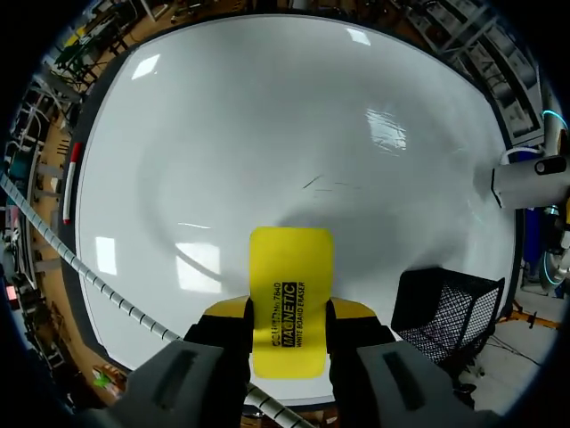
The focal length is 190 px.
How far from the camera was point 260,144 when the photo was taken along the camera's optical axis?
0.536ft

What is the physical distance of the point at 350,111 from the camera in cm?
17.0

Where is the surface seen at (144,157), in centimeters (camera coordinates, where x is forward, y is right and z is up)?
(15.6, -16.2, 6.8)

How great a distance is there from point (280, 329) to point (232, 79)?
9.37 inches

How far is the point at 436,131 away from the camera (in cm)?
17.8

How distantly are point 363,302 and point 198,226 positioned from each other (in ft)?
0.57

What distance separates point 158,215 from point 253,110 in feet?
0.47

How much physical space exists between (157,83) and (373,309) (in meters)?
0.39

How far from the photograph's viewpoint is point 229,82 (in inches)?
6.45

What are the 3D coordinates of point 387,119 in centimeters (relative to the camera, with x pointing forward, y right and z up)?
(17.3, 11.3, 11.4)

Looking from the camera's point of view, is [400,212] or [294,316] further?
[400,212]

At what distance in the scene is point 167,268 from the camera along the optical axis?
154 mm

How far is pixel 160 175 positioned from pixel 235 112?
3.93 inches

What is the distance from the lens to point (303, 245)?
3.83 inches

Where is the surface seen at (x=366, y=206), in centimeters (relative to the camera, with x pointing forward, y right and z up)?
(16.7, 7.2, 1.1)

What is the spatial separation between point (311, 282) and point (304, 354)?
0.05 m

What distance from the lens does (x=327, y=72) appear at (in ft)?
0.56

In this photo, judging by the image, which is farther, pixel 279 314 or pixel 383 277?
pixel 383 277

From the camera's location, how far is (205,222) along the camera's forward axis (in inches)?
6.22

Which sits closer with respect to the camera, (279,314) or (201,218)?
(279,314)

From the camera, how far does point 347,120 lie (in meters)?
0.17
